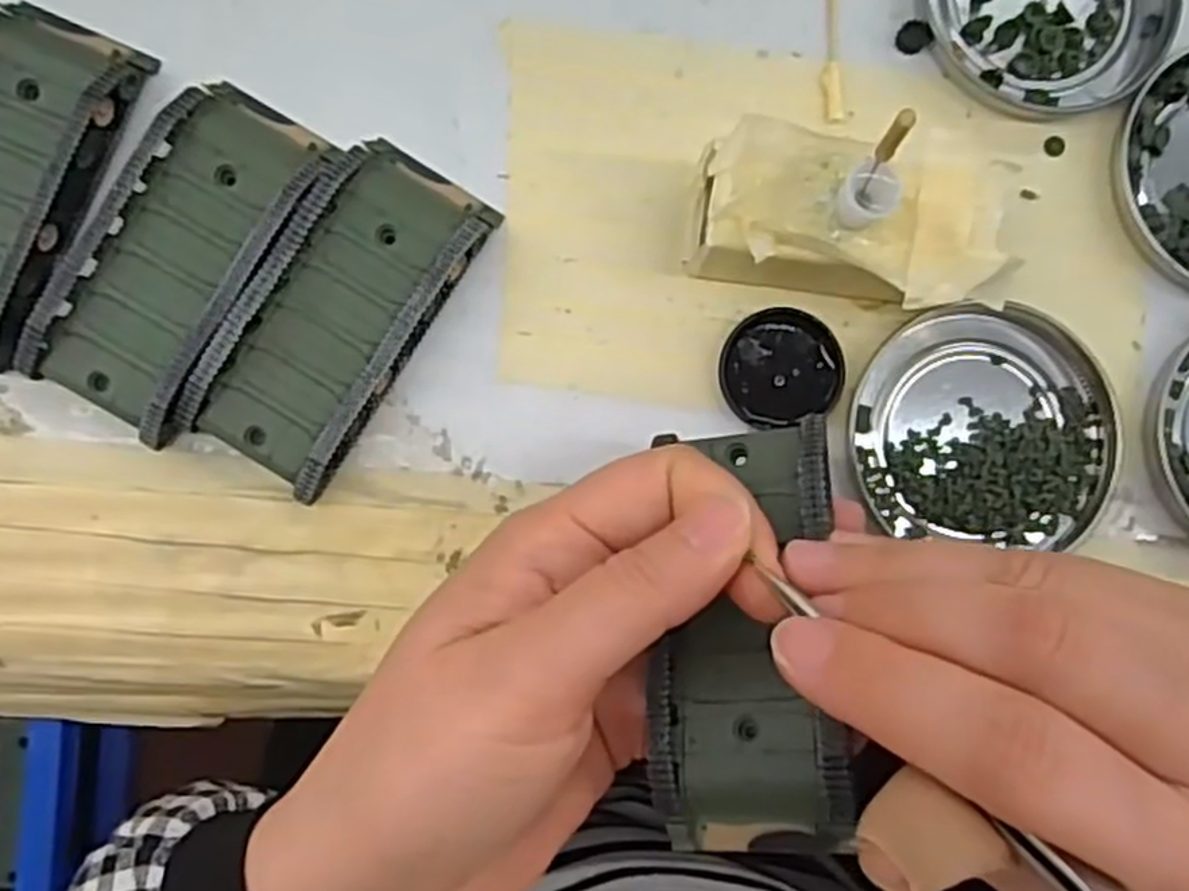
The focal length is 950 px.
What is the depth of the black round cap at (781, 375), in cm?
27.8
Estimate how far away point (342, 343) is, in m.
0.256
